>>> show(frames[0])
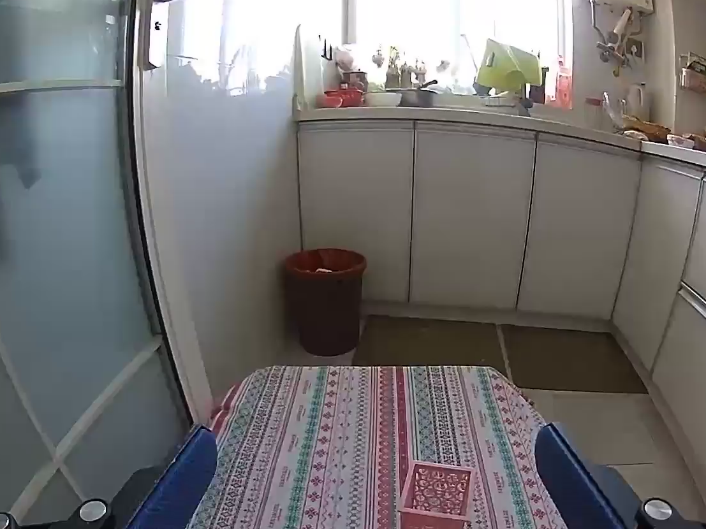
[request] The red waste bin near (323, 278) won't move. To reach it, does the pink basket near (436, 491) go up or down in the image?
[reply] up
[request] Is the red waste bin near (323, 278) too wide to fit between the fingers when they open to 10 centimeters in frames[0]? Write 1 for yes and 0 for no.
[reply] 1
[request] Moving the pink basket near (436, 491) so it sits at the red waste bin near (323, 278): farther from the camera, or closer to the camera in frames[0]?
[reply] farther
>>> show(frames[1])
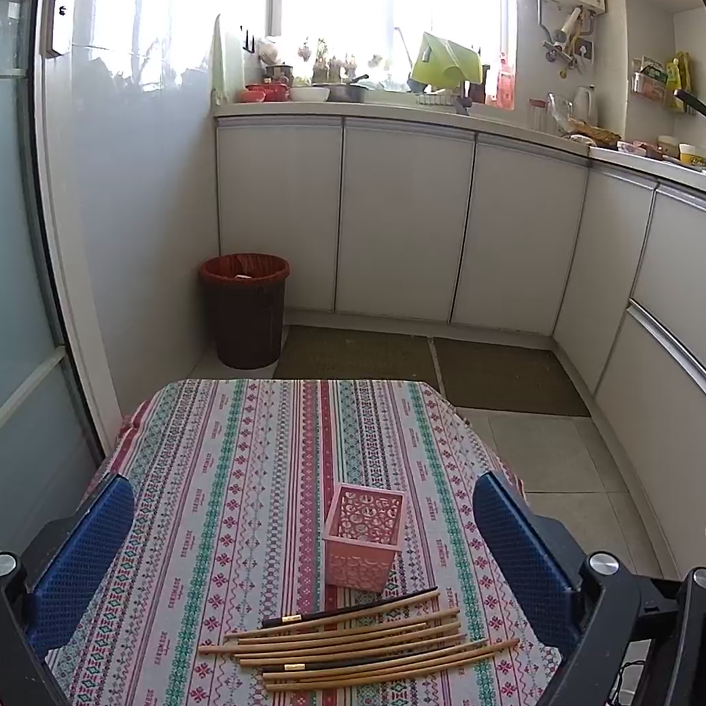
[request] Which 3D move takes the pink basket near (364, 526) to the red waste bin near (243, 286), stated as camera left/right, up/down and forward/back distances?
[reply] left by 24.0 centimeters, up by 40.0 centimeters, forward by 67.1 centimeters
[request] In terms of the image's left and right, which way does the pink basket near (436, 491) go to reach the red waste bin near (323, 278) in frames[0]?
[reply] left
